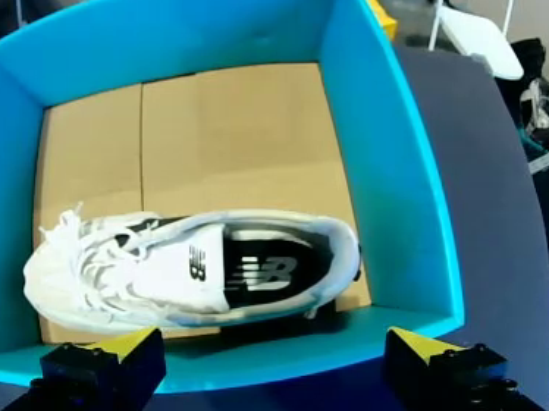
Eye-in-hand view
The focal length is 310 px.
Q: Which is the narrower of the two in the real world, the white tongue at (181, 273) or the shoe at (219, 269)?
A: The white tongue.
Q: In the image, should the box at (184, 27) move up or down to reach the shoe at (219, 269)?
A: Down.
Q: For moving the shoe at (219, 269) to the shoebox at (235, 56), state the direction in the image: up or down.
A: Up.
Q: With the box at (184, 27) as the fixed target, is the white tongue at (181, 273) moved down or up in the image?
A: Up.
